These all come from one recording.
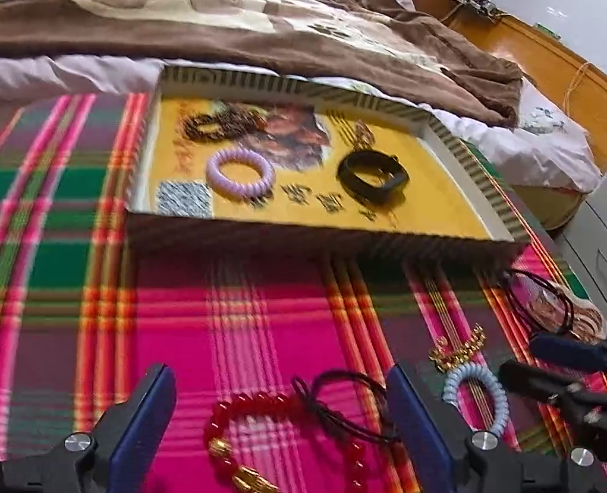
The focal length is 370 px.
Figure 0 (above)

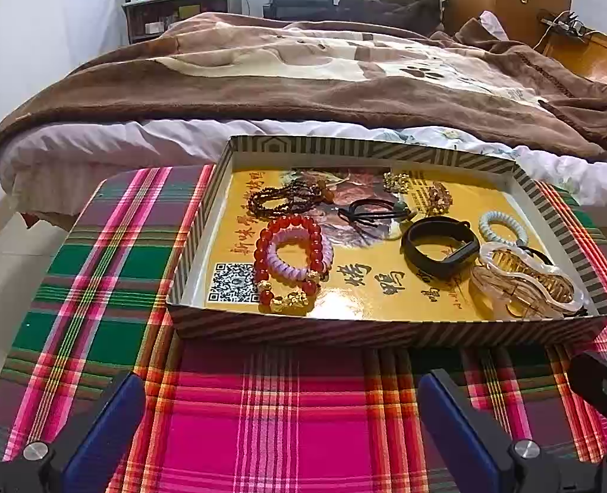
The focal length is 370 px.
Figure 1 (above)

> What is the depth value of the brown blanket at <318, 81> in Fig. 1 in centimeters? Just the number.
78.6
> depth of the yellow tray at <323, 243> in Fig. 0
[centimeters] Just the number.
22.4
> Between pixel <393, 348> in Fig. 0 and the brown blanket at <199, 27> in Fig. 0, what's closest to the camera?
pixel <393, 348> in Fig. 0
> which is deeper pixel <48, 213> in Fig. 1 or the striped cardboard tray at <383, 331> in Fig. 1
pixel <48, 213> in Fig. 1
